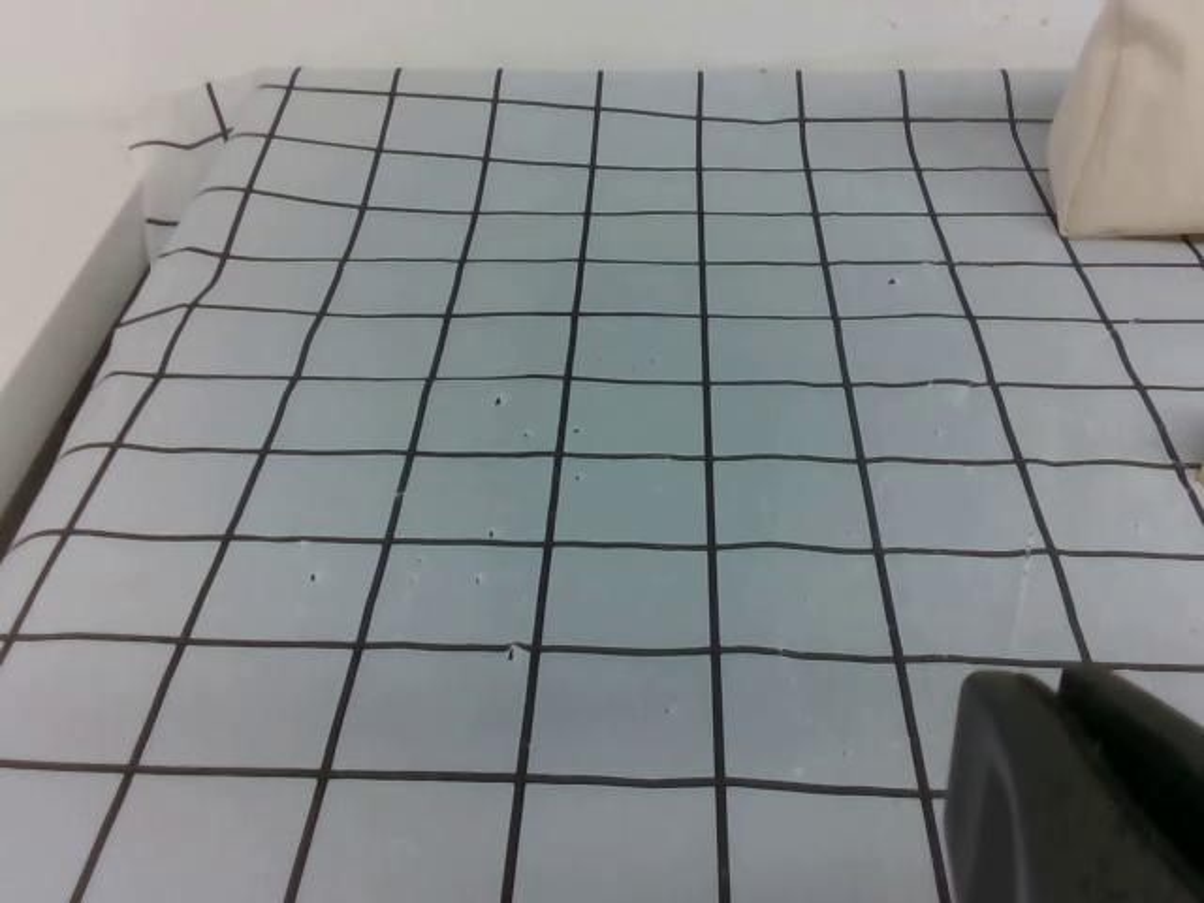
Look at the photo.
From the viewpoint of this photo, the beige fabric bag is 44 cm away.
